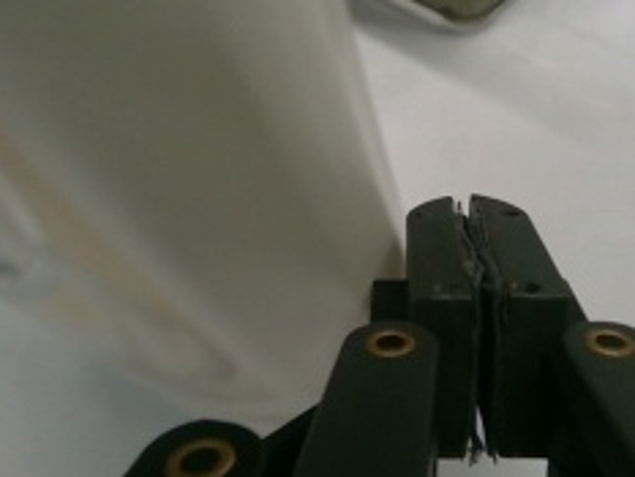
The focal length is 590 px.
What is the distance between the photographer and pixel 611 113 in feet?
0.537

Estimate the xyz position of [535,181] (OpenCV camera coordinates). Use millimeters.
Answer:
(61, -16, 159)

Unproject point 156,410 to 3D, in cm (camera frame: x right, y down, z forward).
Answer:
(-3.8, 4.1, 15.2)

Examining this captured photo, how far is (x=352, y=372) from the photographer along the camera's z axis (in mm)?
66

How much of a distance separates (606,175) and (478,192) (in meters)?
0.036

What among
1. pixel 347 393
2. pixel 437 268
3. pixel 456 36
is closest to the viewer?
pixel 347 393

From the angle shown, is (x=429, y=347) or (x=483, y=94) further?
(x=483, y=94)

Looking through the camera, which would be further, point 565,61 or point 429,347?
point 565,61

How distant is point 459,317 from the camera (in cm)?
7.6

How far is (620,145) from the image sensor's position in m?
0.158

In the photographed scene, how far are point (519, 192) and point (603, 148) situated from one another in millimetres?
28

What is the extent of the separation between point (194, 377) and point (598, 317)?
98 mm

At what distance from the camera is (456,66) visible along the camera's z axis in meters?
0.187

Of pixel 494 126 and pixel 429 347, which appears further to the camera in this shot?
pixel 494 126

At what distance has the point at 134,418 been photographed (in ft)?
0.513

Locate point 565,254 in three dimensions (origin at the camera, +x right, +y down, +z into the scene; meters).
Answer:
(0.064, 0.004, 0.147)

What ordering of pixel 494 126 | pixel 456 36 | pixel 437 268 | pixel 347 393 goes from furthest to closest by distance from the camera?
1. pixel 456 36
2. pixel 494 126
3. pixel 437 268
4. pixel 347 393

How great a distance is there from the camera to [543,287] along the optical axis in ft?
0.243

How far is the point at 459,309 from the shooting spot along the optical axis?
7.6 cm

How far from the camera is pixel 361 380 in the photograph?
0.065 m

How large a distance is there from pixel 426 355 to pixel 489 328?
0.053 ft

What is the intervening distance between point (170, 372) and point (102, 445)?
25mm

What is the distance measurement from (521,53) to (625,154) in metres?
0.050
